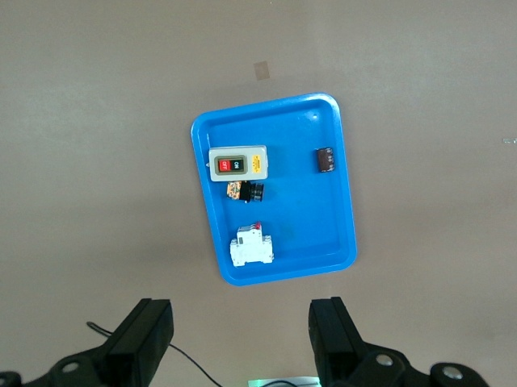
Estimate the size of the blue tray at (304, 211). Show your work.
Real size ≈ 33.0 cm
Opposite edges: (261, 102), (291, 277)
Size in the image = √((291 - 261)² + (277 - 102)²) = 178 px
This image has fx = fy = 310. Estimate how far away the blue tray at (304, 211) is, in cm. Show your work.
Depth = focal length · real size / size in the image = 310 · 33.0 / 178 = 57.5 cm
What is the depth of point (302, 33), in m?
0.54
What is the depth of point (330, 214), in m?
0.61
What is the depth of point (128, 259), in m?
0.63
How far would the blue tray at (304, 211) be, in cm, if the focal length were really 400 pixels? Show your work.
Depth = focal length · real size / size in the image = 400 · 33.0 / 178 = 74.2 cm
